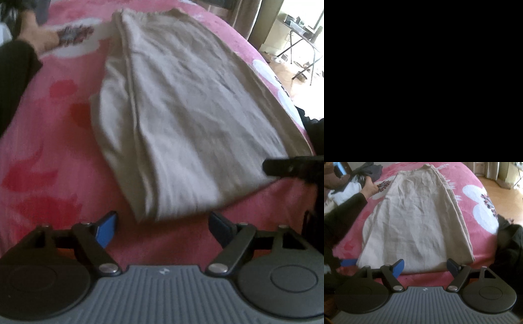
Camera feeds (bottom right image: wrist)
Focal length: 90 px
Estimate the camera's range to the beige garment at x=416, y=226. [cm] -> Close to 20.2 cm.
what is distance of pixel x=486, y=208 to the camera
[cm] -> The depth is 20.9 cm.
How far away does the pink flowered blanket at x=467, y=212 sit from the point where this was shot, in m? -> It's about 0.205 m away.
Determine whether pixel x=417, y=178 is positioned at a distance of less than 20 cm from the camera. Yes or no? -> no
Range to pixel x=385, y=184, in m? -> 0.423 m or so.
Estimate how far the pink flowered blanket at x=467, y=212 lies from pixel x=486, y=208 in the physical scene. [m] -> 0.072 m
